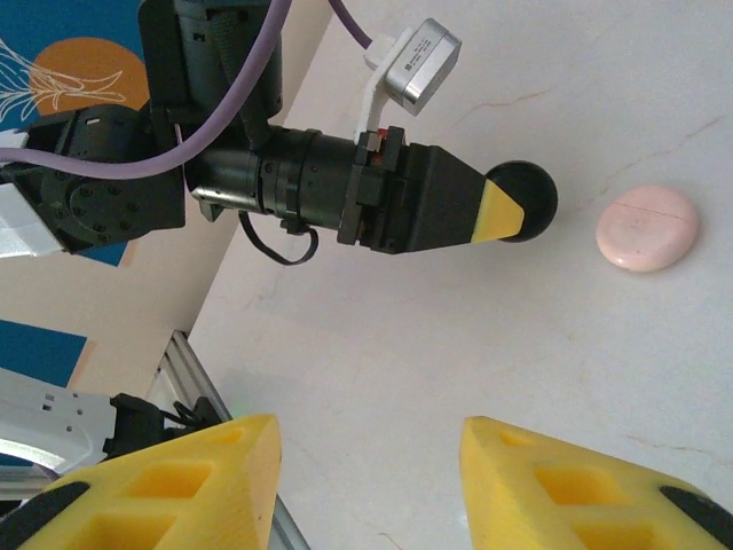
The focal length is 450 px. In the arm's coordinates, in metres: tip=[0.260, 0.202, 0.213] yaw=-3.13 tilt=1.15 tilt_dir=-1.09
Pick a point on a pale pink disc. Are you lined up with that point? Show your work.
Pale pink disc: at (647, 228)
Spot straight below the gripper: (666, 480)
Offset right in the picture ≈ 0.030 m (as if seen from straight overhead; perspective puts the point's pixel left of the landing spot)
Offset up in the picture ≈ 0.122 m
Picture right, in the arm's axes = (cos(yaw), sin(yaw)) = (cos(-3.13), sin(-3.13)) = (-1.000, -0.012)
Picture up, in the arm's axes = (-sin(yaw), cos(yaw)) = (0.012, -1.000)
Move = offset right · picture right + offset up · picture up = 0.030 · (-1.000, -0.012) + 0.122 · (0.012, -1.000) = (-0.029, -0.122) m
Target = tip + move = (0.260, 0.202) + (-0.029, -0.122) = (0.231, 0.080) m
Distance to move = √((-0.029)² + (-0.122)²) = 0.125 m
Lined up (within 0.02 m)? 0.125 ≥ 0.02, so no
